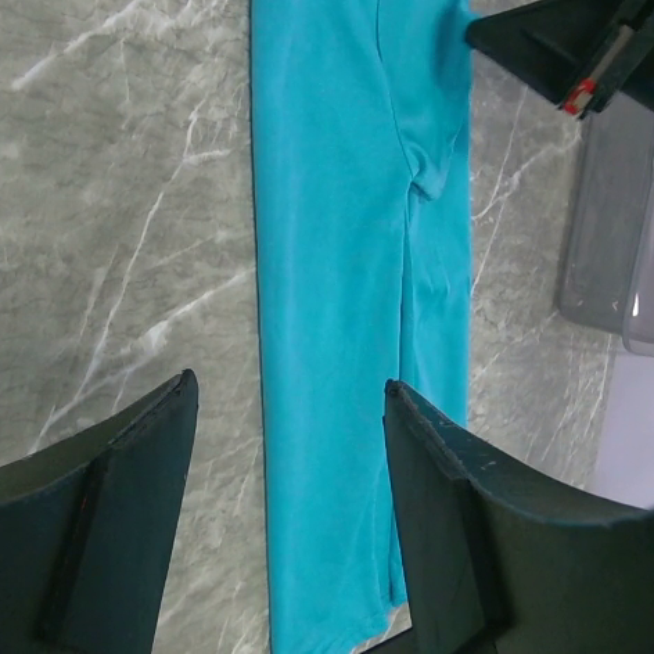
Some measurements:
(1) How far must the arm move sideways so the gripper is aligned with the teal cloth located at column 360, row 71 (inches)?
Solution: From here, 1.3 inches right.
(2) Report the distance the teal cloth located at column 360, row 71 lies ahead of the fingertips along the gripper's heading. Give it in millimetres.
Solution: 253 millimetres more.
